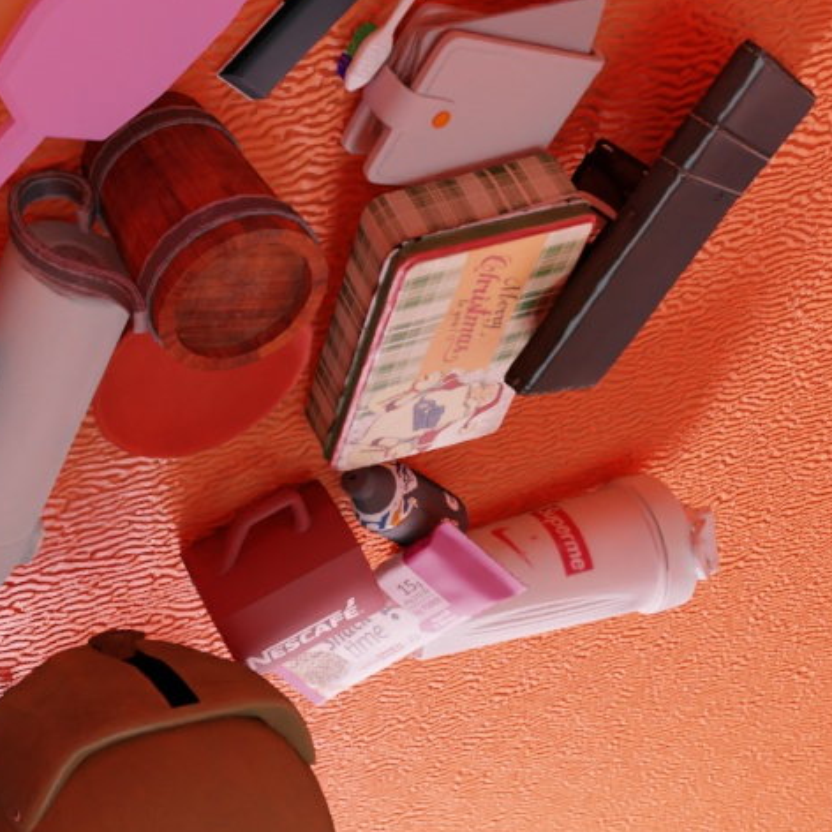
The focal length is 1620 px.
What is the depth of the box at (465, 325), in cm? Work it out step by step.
Opposite edges: (513, 157), (357, 468)
True span parallel to the image plane ≈ 18.6 cm
Span in the image = √((513 − 357)² + (468 − 157)²) = 348 px
Distance = focal length × true span ÷ span in the image = 1620 × 18.6 ÷ 348 = 86.6 cm
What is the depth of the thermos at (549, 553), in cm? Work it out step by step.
Opposite edges: (426, 643), (695, 588)
True span parallel to the image plane ≈ 18.6 cm
Span in the image = √((695 − 426)² + (643 − 588)²) = 275 px
Distance = focal length × true span ÷ span in the image = 1620 × 18.6 ÷ 275 = 109.6 cm
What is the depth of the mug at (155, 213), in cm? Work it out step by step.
Opposite edges: (87, 144), (264, 355)
True span parallel to the image plane ≈ 12.1 cm
Span in the image = √((264 − 87)² + (355 − 144)²) = 275 px
Distance = focal length × true span ÷ span in the image = 1620 × 12.1 ÷ 275 = 71.3 cm
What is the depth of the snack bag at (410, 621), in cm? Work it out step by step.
Opposite edges: (266, 672), (483, 552)
True span parallel to the image plane ≈ 15.9 cm
Span in the image = √((483 − 266)² + (672 − 552)²) = 248 px
Distance = focal length × true span ÷ span in the image = 1620 × 15.9 ÷ 248 = 103.9 cm
